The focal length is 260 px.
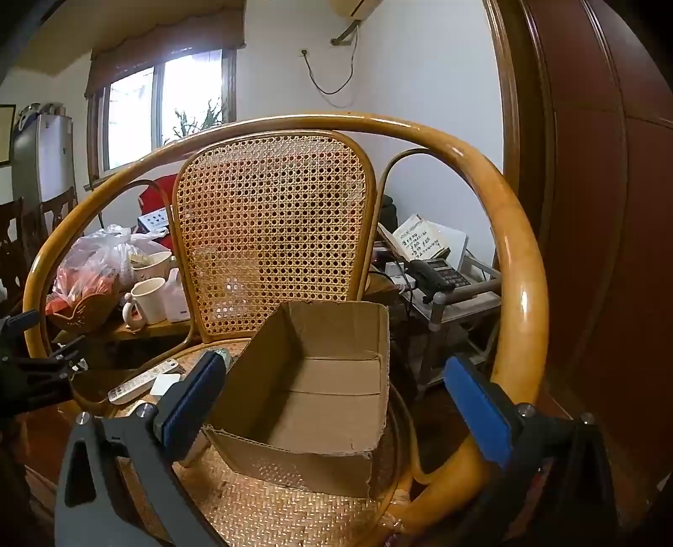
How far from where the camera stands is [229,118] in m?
1.72

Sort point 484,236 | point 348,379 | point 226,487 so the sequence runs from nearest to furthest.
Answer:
1. point 226,487
2. point 348,379
3. point 484,236

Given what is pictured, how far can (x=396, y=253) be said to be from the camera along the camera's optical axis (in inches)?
36.04

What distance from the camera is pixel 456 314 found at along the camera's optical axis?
2.251ft

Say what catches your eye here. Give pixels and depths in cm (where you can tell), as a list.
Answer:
- box [320,379]: 37.3 cm
- dark wooden door [589,211]
- telephone [442,274]

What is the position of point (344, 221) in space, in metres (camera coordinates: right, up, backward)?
(0.018, 0.096, -0.427)

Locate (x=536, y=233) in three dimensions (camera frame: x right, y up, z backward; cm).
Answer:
(77.7, 17.6, -75.9)

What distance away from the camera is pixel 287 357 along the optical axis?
1.316 ft

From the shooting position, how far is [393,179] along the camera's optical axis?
148.3cm

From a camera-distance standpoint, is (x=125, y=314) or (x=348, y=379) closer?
(x=348, y=379)

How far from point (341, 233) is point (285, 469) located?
13.87 inches

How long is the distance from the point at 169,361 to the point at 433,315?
2.077 feet

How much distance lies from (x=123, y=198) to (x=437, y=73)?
103.78 inches

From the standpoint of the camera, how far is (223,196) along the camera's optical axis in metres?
0.43

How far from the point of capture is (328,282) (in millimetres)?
445

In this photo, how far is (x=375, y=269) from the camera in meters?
0.74

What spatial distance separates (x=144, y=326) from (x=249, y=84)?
2.09 m

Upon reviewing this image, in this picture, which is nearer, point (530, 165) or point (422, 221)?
point (530, 165)
